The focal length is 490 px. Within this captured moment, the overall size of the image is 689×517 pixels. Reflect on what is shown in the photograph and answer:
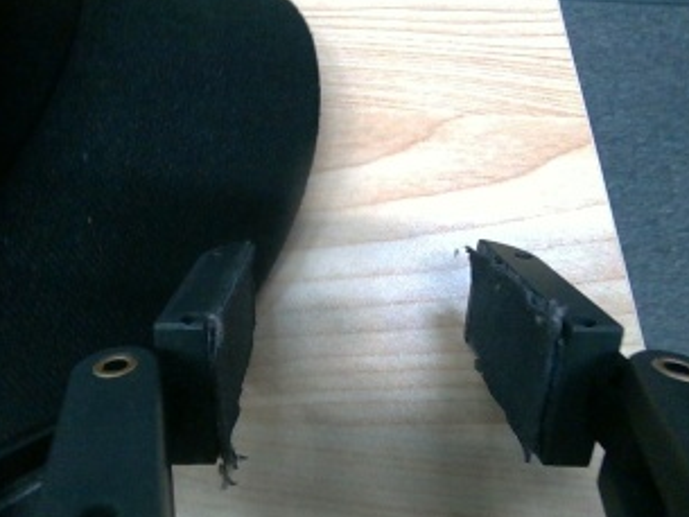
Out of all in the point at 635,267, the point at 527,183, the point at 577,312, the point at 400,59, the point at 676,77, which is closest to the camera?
the point at 577,312

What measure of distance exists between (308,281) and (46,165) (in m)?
0.063

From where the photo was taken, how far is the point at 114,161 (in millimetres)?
105

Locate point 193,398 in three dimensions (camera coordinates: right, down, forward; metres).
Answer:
(-0.022, 0.020, 0.069)

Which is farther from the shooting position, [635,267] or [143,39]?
[635,267]

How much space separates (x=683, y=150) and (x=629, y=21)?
1.097 ft

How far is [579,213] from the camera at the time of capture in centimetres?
12.8

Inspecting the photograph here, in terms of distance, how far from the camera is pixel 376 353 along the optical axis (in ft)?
0.359

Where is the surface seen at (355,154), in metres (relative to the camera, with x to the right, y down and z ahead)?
(0.003, -0.028, 0.134)

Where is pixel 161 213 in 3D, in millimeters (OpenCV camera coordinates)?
(-40, -10, 105)

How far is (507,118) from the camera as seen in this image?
14.2cm

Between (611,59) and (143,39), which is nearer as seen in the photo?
(143,39)

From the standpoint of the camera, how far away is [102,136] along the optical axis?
0.346 ft

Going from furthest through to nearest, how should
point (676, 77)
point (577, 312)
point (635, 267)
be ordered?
point (676, 77), point (635, 267), point (577, 312)

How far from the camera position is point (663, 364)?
0.067 m

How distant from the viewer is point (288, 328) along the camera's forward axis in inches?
4.37

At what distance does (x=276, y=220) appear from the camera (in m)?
0.115

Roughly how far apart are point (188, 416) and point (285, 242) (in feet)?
0.192

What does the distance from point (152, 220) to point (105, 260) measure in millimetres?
13

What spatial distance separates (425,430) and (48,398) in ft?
0.241

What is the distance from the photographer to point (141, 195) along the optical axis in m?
0.104

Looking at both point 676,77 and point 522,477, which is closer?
point 522,477

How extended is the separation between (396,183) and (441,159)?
0.050 ft
